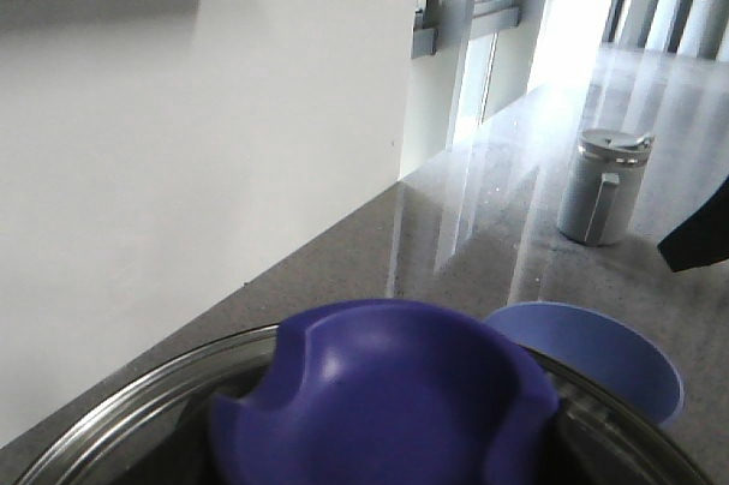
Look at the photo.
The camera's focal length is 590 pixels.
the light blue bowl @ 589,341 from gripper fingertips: 0.42 m.
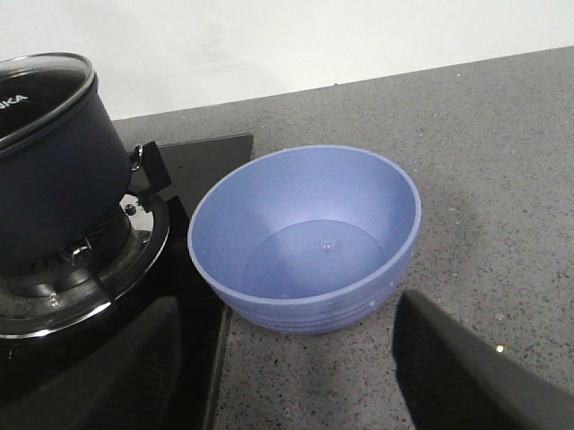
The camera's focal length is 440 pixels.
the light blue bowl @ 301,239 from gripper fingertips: 0.23 m.
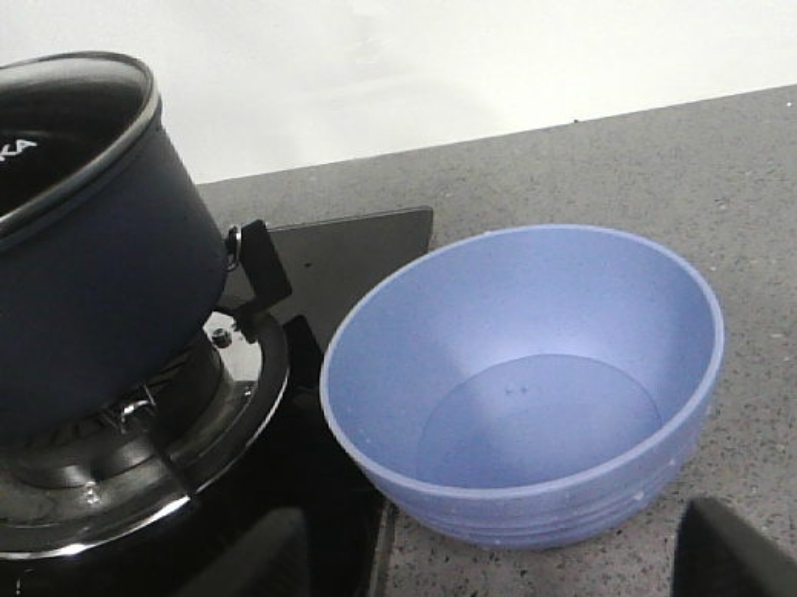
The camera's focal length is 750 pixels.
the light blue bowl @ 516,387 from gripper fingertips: 0.23 m.
